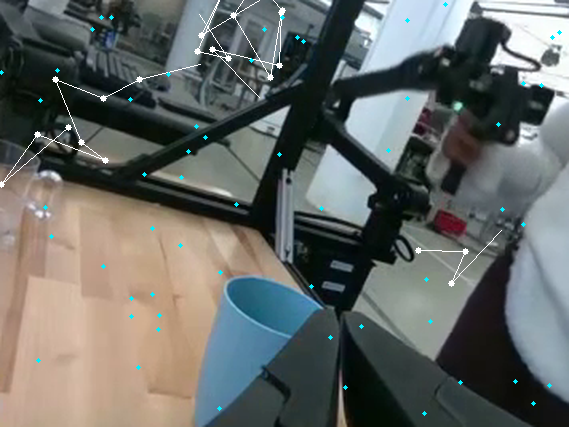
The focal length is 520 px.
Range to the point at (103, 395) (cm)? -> Approximately 34.6 cm
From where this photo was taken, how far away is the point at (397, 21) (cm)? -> Approximately 329.3 cm
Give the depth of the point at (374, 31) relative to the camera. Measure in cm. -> Approximately 333.1 cm
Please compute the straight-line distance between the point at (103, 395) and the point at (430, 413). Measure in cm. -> Approximately 33.3 cm
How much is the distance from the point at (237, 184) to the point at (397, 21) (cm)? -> Approximately 280.6 cm
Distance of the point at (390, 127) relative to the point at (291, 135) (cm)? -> Approximately 270.4 cm
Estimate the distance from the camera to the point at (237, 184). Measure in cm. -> Approximately 85.8 cm
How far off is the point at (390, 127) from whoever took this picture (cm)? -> Approximately 337.0 cm
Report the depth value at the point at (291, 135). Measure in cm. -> Approximately 78.9 cm
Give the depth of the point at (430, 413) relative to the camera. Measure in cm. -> Approximately 6.2 cm
